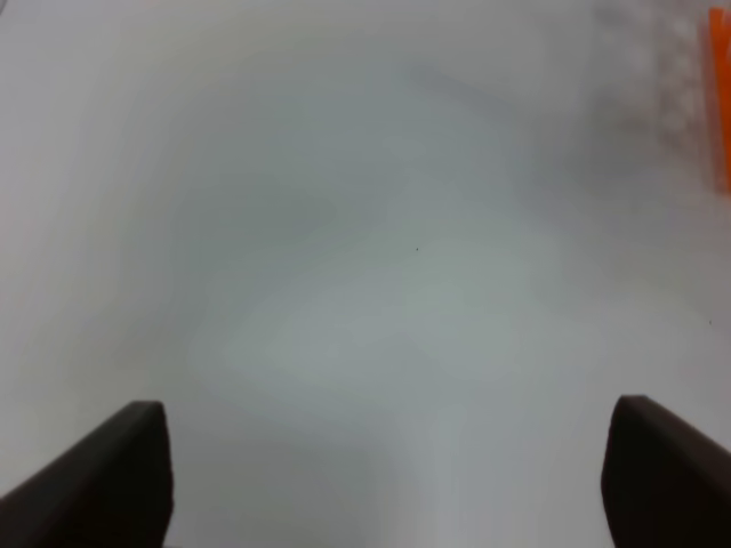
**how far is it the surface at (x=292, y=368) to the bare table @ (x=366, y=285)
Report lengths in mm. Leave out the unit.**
61

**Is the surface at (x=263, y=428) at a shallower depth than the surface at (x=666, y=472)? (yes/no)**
No.

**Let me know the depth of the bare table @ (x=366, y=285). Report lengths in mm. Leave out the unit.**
377

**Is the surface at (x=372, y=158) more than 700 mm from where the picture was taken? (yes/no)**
No.

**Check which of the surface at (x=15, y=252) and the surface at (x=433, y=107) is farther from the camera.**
surface at (x=433, y=107)

